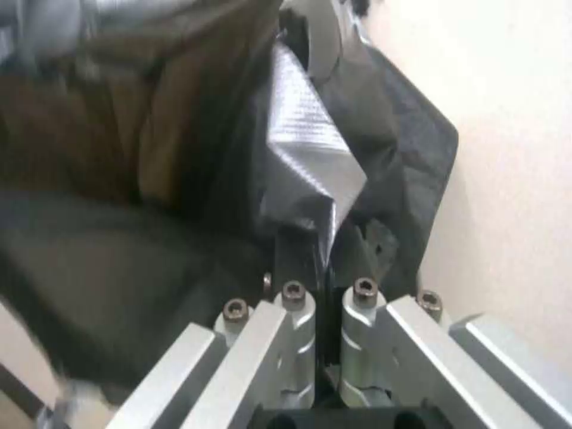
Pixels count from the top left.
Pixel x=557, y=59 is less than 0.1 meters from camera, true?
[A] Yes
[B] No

B

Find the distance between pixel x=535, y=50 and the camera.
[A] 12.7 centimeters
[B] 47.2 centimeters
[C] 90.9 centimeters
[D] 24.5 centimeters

D

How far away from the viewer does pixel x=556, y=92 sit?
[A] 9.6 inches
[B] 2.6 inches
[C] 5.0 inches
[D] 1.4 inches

A

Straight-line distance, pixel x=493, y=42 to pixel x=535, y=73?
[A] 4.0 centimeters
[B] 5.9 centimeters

A

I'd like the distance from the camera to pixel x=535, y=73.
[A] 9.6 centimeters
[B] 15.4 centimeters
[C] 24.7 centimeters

C

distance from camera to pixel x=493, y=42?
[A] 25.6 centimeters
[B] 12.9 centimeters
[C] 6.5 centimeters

A

